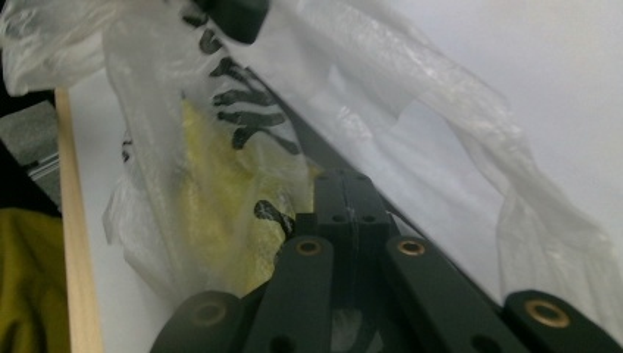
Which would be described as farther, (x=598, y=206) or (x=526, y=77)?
(x=526, y=77)

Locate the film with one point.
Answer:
(410, 125)

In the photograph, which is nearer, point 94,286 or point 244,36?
point 244,36

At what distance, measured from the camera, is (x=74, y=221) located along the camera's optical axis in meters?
0.225

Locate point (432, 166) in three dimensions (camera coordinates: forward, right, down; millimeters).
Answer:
(193, 74, -6)

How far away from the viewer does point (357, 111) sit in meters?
0.230

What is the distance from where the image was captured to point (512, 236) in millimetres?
165

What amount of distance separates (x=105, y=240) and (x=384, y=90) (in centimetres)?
21.5

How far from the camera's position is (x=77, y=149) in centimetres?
25.2

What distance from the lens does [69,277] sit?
199 mm

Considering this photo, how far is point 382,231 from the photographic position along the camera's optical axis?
81mm

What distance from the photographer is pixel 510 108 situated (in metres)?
0.210

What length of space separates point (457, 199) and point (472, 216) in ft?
0.041

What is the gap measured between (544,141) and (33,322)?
1.182 ft

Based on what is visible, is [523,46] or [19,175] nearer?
[523,46]

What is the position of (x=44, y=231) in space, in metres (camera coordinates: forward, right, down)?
(0.293, -0.247, 0.051)

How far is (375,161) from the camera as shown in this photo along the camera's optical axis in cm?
20.2

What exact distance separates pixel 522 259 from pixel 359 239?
0.402 feet
